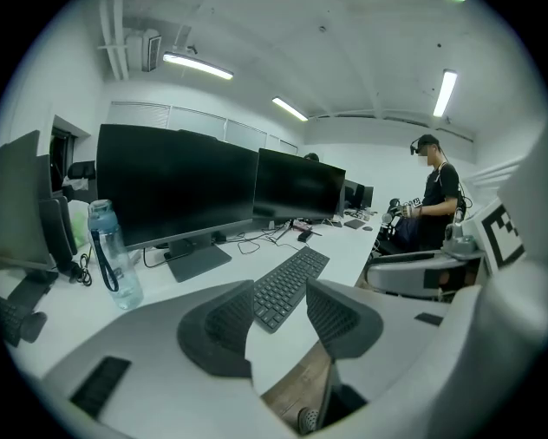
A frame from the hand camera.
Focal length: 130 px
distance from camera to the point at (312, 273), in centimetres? Close to 43.5 centimetres.
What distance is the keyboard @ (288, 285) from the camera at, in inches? It's 14.3 inches away.
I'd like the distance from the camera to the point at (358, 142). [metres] I'd estimate 3.071 metres.
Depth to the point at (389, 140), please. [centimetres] 252.0 centimetres from the camera.
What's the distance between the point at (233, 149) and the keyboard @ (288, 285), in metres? It's about 0.492 metres.
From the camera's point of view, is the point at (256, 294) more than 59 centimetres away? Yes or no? no
